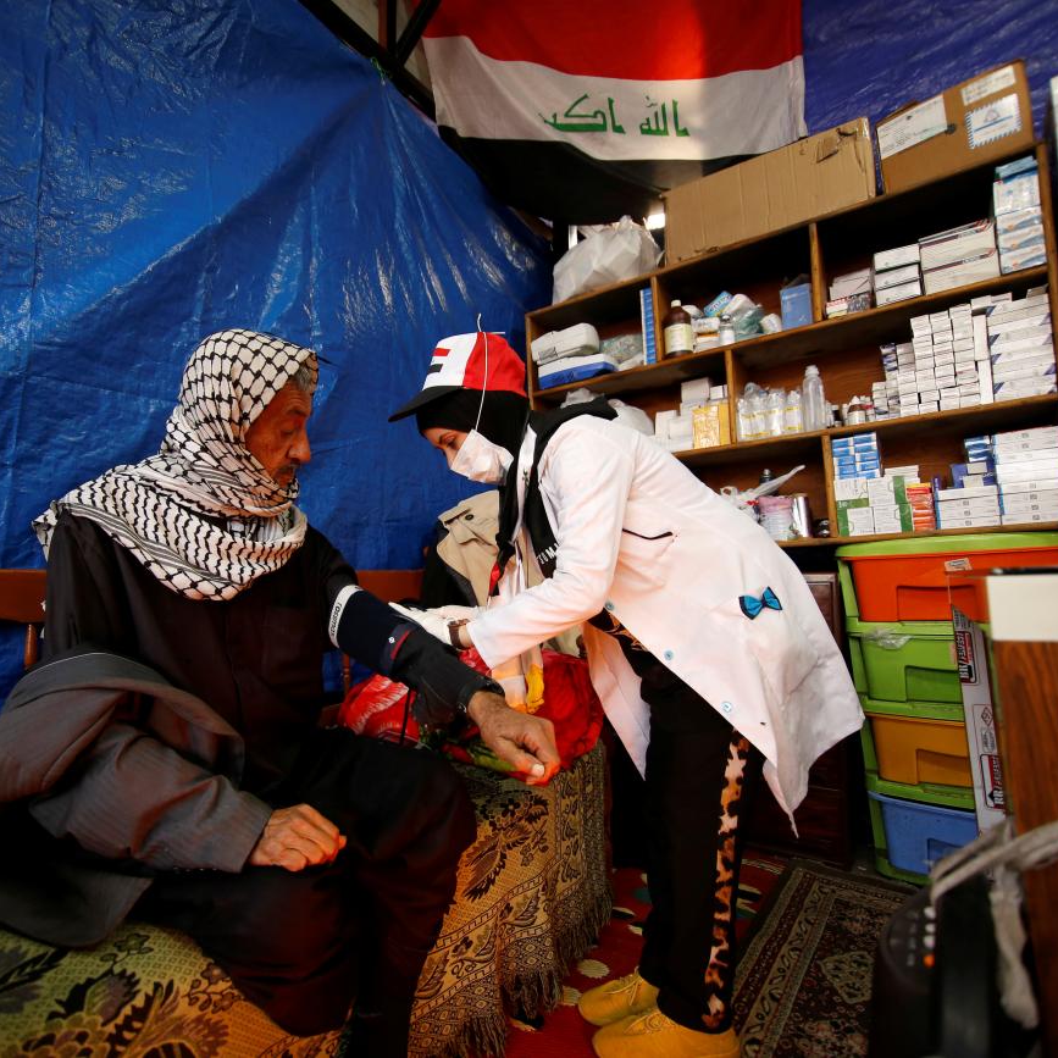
Input: Let me know the depth of the cardboard box located at (771, 190).
1. 1.49 m
2. 0.40 m
3. 0.77 m
Output: 1
Input: Let me know the depth of the green plastic storage bin located at (924, 665).
1. 1.22 m
2. 0.75 m
Output: 1
Input: Let me know the depth of the orange plastic storage bin located at (931, 565).
1. 1.23 m
2. 0.73 m
3. 0.44 m
Output: 1
Input: Let me know the depth of the cap with iraqi flag pattern.
1. 1.00 m
2. 0.55 m
Output: 1
Input: Let me know the depth of the spot at pixel (840, 60).
1. 1.55 m
2. 0.55 m
3. 0.77 m
4. 1.09 m
Output: 1
Input: Let me know the depth of the spot at pixel (762, 627).
1. 0.82 m
2. 6.10 m
3. 1.61 m
4. 3.13 m
Output: 1
